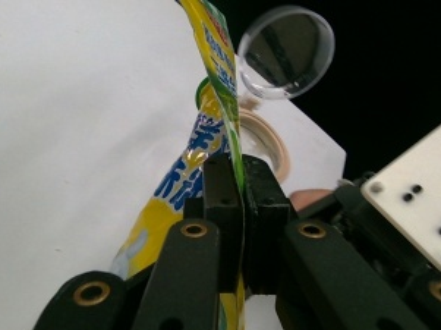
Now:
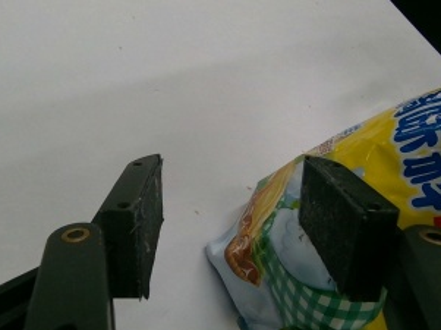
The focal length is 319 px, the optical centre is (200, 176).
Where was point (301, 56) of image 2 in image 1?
[52, 114]
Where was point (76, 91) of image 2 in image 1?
out of view
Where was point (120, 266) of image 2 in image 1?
on the gripper
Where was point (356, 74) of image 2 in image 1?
[131, 110]
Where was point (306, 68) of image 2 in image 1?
[61, 128]
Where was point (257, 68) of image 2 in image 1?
out of view
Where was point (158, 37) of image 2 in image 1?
out of view
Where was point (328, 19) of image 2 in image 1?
[93, 49]
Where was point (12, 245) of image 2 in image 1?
out of view
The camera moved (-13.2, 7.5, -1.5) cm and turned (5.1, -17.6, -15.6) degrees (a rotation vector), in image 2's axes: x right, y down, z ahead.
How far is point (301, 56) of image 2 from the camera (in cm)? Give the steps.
In image 1: (52, 114)
Lens distortion: small
Corrected for the turn = (52, 114) rotated by (-5.1, 17.6, 15.6) degrees = (175, 125)
Shift in x = 175 - 301 = -126 px
Pixels from centre = 175 - 200 = -25 px
Depth = (focal length * move right - pixels from centre * move ahead) / shift = (319 * (-13.2) - (-25) * (-1.5)) / (-126) = (-4210.8 - 37.5) / (-126) = -4248.3 / (-126) = 33.7 cm
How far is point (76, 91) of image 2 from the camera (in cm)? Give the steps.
In image 1: out of view, so can't triangulate
Estimated depth: about 20.5 cm
